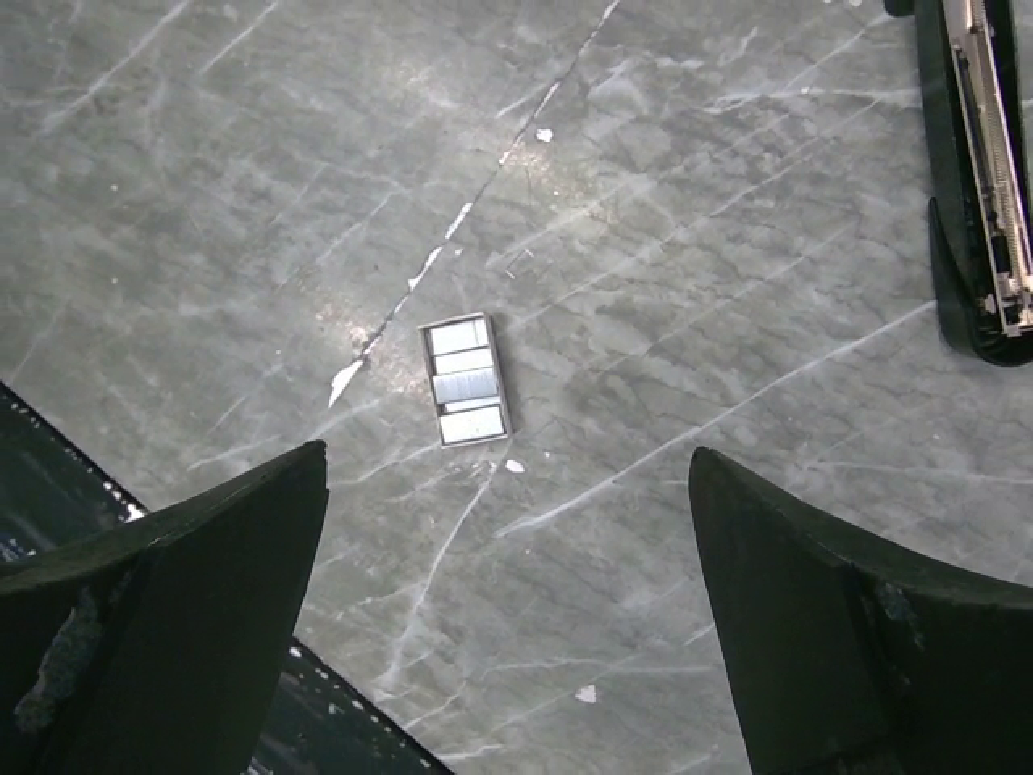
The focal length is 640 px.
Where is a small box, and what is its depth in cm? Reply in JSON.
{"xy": [460, 354], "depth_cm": 27.4}
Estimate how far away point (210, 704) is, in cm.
9.7
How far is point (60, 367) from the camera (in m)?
0.314
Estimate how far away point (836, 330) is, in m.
0.255
